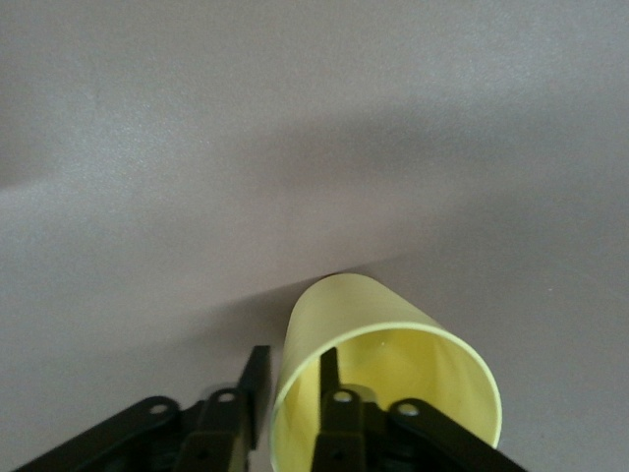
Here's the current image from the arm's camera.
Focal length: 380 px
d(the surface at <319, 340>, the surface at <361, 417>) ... 2.4 cm
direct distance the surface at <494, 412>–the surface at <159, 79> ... 18.1 cm
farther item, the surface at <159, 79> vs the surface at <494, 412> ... the surface at <159, 79>
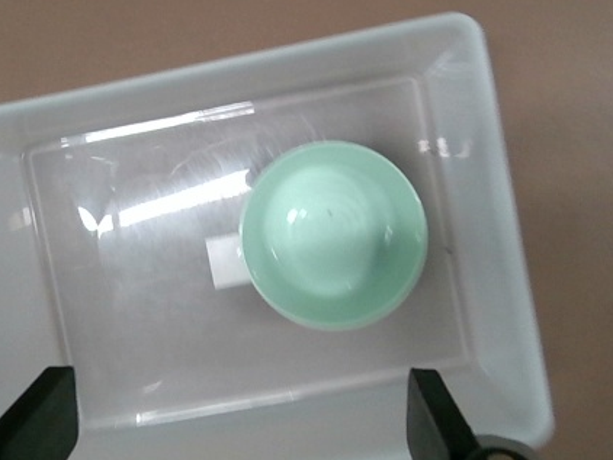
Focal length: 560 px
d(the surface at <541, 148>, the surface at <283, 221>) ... 19.1 cm
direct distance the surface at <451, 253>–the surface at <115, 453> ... 27.1 cm
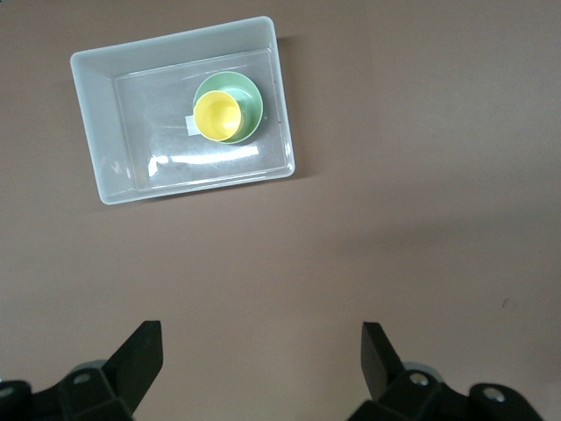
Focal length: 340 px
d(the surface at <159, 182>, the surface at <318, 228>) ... 31.0 cm
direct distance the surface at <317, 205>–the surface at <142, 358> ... 51.8 cm
